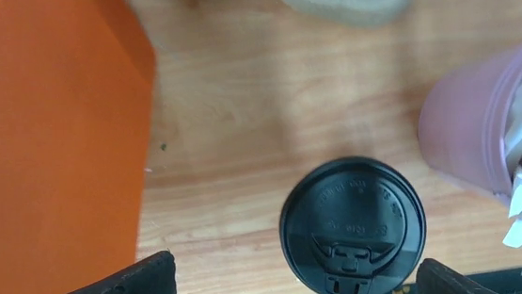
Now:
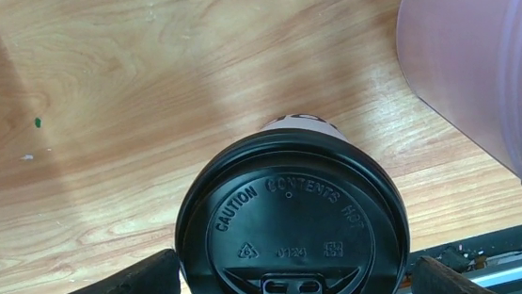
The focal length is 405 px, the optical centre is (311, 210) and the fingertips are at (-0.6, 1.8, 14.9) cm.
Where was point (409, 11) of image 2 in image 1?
[428, 110]
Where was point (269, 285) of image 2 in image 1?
[336, 251]
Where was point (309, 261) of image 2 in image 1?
[366, 236]
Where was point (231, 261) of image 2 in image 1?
[319, 230]
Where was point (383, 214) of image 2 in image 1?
[414, 211]
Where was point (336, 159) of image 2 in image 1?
[389, 175]
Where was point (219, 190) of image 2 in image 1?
[321, 181]
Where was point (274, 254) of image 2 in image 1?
[344, 229]
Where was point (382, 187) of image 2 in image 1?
[414, 197]
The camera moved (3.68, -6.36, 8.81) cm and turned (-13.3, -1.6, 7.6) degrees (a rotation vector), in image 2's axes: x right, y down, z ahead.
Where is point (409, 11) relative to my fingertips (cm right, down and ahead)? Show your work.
Same point in image 1: (428, 110)
Lens distortion: small
With the camera's turn undone = (428, 110) rotated by (13.3, 1.6, -7.6) degrees = (430, -17)
Shift in y = -17 - 11 = -28 px
Pixels from centre = -17 - 210 = -227 px
Depth = (focal length · move down - pixels from centre · move ahead) / shift = (405 · (-6.36) - (-227) · 8.81) / (-28) = (-2575.8 - (-1999.87)) / (-28) = -575.93 / (-28) = 20.6 cm
Right of the camera = (x - centre x) · depth / focal length = (409 - 311) · 20.6 / 405 = 5.0 cm
Down from the camera = (y - centre y) · depth / focal length = (11 - 210) · 20.6 / 405 = -10.1 cm
From the fingertips = (right, down, depth) - fingertips = (5.0, -10.1, 20.6) - (-0.6, 1.8, 14.9) = (5.6, -11.9, 5.7) cm
Between the fingers? no
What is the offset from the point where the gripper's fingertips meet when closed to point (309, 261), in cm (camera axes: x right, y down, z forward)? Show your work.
Same point in image 1: (366, 236)
Lens distortion: small
With the camera's turn undone = (366, 236) rotated by (13.3, 1.6, -7.6) degrees = (375, 133)
Shift in y = 133 - 261 = -128 px
Pixels from centre = 133 - 210 = -77 px
Depth = (focal length · move down - pixels from centre · move ahead) / shift = (405 · (-6.36) - (-77) · 8.81) / (-128) = (-2575.8 - (-678.37)) / (-128) = -1897.43 / (-128) = 14.8 cm
Right of the camera = (x - centre x) · depth / focal length = (309 - 311) · 14.8 / 405 = -0.1 cm
Down from the camera = (y - centre y) · depth / focal length = (261 - 210) · 14.8 / 405 = 1.9 cm
From the fingertips = (right, down, depth) - fingertips = (-0.1, 1.9, 14.8) - (-0.6, 1.8, 14.9) = (0.5, 0.1, -0.1) cm
Between the fingers? yes
